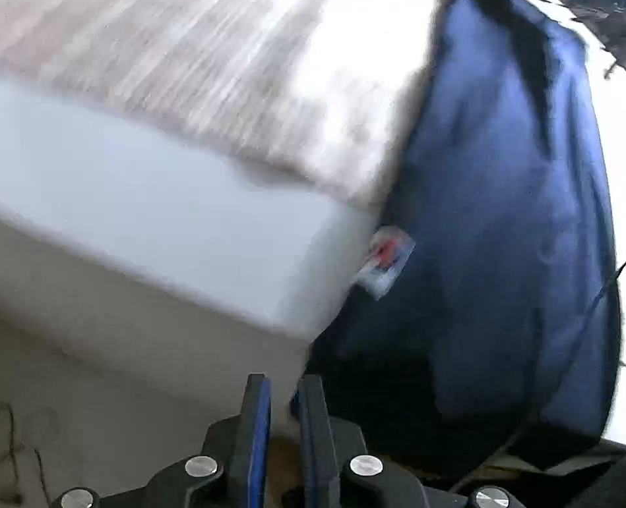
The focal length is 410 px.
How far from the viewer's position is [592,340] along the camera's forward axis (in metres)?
0.251

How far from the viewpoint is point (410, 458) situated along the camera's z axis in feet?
0.606

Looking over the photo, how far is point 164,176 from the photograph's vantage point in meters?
0.172

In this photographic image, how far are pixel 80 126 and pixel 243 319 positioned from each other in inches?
4.75

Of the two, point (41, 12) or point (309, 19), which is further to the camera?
point (309, 19)

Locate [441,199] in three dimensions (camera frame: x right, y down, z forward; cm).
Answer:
(7.5, -3.2, 22.6)

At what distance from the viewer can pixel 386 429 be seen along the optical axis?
181 mm

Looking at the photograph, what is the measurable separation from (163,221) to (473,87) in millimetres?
253

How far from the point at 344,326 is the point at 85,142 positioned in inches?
5.81

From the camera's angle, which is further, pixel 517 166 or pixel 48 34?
pixel 517 166

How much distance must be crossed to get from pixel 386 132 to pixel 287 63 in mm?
73

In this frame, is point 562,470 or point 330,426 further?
point 562,470

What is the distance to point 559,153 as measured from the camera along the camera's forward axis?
305mm

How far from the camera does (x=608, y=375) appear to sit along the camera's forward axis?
249 mm

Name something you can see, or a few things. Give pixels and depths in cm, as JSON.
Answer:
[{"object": "small white label", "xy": [386, 262], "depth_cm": 19.8}, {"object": "navy blue garment", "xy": [504, 201], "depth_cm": 24.9}]

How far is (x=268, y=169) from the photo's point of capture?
0.638 feet

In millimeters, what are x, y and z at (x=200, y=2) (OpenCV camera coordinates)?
(-70, -166, 221)

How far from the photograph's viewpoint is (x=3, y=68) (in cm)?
15.5
